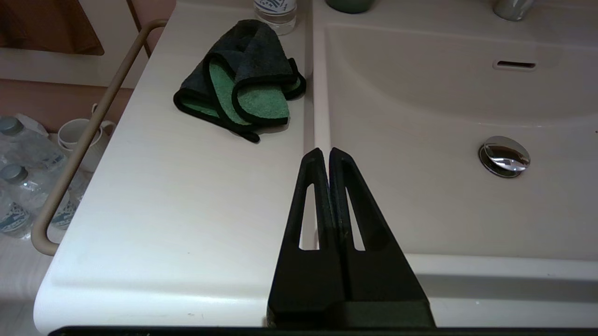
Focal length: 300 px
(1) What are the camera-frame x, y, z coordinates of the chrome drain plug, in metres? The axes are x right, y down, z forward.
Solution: (0.305, -0.025, 0.438)
